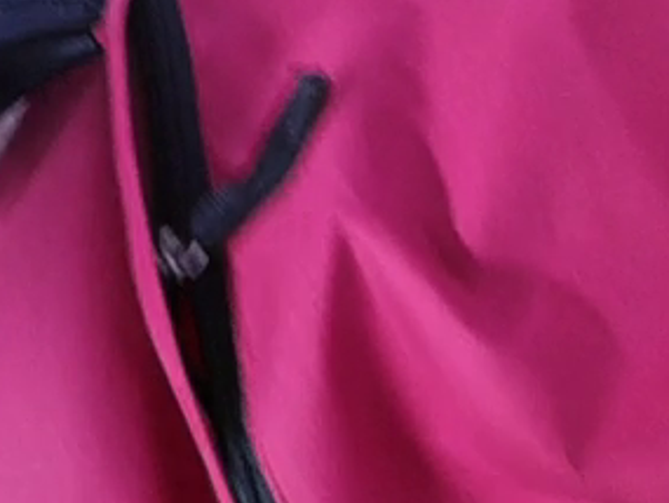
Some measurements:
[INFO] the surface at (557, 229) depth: 16.0 cm
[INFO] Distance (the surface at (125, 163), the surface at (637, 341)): 12.0 cm
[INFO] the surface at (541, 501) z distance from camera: 14.6 cm
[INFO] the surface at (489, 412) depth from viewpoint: 14.7 cm
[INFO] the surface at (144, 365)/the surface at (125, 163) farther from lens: the surface at (144, 365)
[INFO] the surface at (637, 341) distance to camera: 15.2 cm
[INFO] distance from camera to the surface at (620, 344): 15.2 cm
